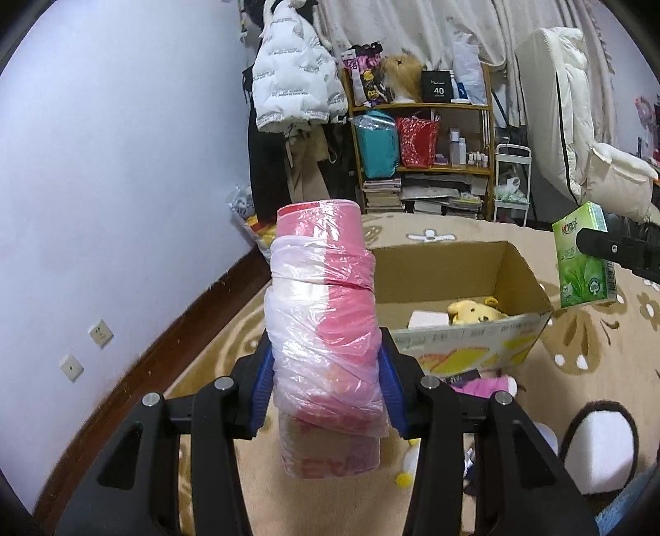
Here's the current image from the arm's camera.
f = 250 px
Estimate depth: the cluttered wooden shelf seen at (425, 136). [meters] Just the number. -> 1.013
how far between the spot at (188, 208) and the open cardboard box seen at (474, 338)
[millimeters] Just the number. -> 1161
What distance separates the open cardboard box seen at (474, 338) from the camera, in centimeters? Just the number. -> 22.4
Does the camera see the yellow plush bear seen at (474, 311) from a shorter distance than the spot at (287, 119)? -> Yes
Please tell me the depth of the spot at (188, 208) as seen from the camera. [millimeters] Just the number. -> 1011
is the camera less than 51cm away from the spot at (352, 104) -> No
